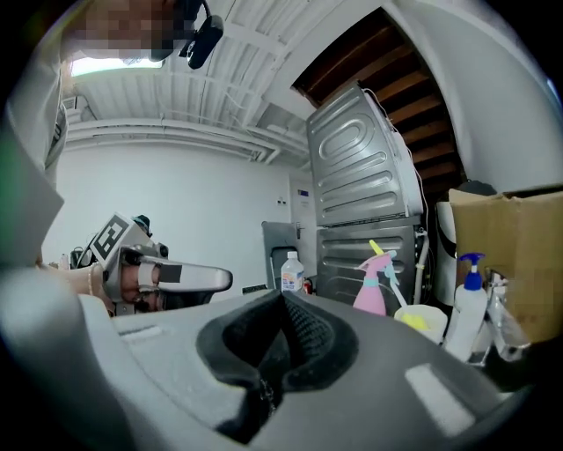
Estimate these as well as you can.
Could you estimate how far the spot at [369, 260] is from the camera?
approx. 0.246 m
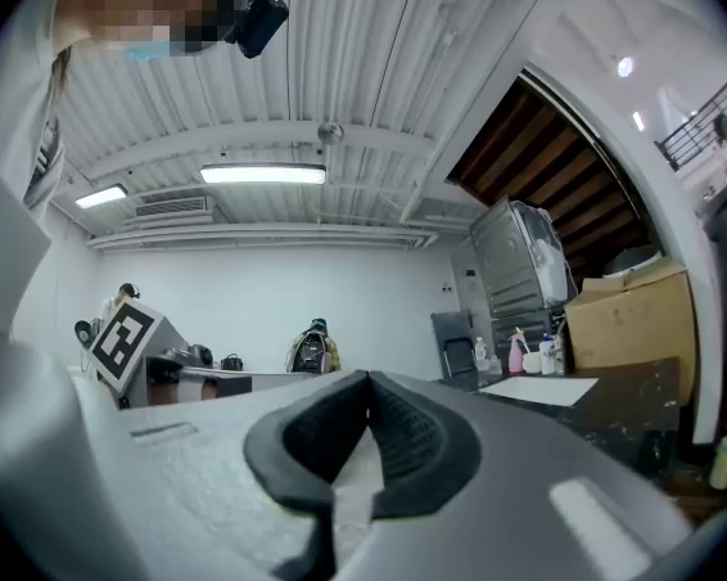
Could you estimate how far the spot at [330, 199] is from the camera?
approx. 2.398 m
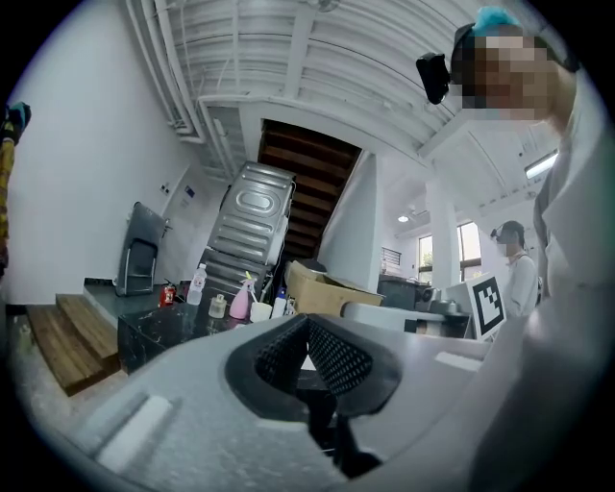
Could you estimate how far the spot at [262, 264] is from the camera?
approx. 1.038 m
